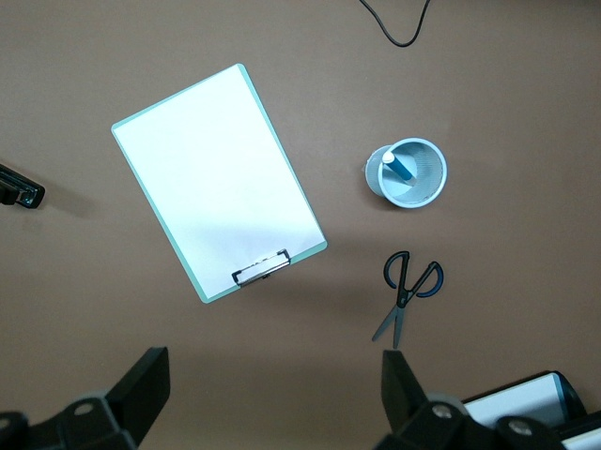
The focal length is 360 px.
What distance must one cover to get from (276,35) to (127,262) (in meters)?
0.42

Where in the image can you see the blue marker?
(402, 166)

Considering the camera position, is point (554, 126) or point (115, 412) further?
point (554, 126)

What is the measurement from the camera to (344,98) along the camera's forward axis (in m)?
0.55

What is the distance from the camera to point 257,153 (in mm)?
553

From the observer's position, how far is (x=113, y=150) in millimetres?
550

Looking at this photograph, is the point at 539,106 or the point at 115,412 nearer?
the point at 115,412

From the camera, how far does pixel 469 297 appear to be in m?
0.59

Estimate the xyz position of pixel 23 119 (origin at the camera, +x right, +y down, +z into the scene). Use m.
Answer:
(-0.419, -0.161, 0.541)

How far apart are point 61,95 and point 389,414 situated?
622 millimetres

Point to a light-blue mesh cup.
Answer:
(420,188)

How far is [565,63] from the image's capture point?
54.4cm

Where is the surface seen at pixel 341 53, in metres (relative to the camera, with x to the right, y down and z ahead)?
(0.057, -0.257, 0.538)

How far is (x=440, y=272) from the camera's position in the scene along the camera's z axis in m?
0.58

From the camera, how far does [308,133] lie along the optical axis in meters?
0.55

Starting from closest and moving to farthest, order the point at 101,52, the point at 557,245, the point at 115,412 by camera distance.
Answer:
1. the point at 115,412
2. the point at 101,52
3. the point at 557,245

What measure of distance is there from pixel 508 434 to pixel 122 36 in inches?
24.97

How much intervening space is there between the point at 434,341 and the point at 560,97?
0.43 metres

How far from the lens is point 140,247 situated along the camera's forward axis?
1.872 feet
